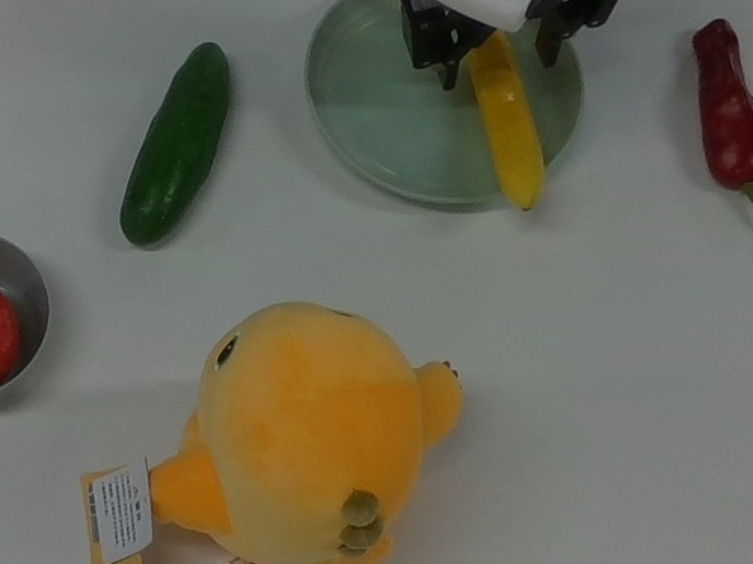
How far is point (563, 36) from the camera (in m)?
0.897
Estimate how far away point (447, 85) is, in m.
0.924
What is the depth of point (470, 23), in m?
0.875
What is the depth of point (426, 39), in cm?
85.9
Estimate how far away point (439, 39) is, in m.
0.888
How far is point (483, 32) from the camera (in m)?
0.858
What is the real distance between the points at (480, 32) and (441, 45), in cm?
3.5
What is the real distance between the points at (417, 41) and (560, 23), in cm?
9.6
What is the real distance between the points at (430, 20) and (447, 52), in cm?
5.1
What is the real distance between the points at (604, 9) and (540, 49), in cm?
6.3
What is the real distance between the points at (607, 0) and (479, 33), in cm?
8.8
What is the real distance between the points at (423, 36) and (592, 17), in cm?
11.9
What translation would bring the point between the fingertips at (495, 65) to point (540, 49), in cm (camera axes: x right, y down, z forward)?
3.0, -1.0, -0.6
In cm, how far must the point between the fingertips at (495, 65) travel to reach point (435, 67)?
5.1
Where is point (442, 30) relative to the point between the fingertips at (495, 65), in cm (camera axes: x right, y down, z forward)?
-4.4, -1.6, -4.3
